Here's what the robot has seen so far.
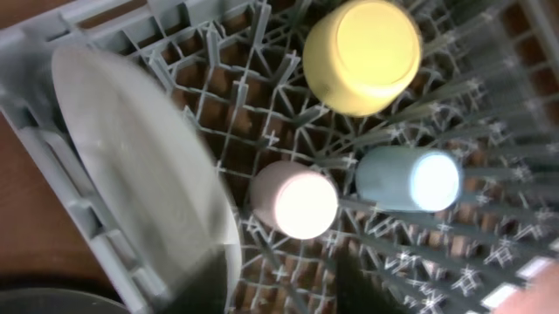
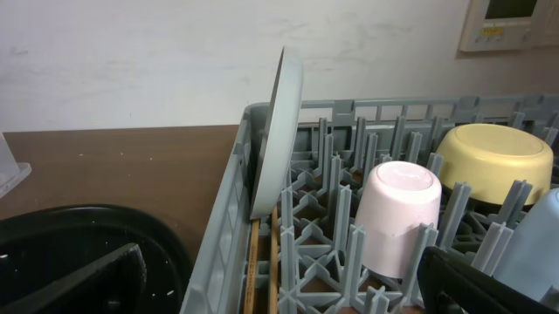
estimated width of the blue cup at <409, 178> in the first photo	6.2cm
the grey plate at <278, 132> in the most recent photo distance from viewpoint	22.5cm
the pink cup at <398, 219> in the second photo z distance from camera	22.2cm
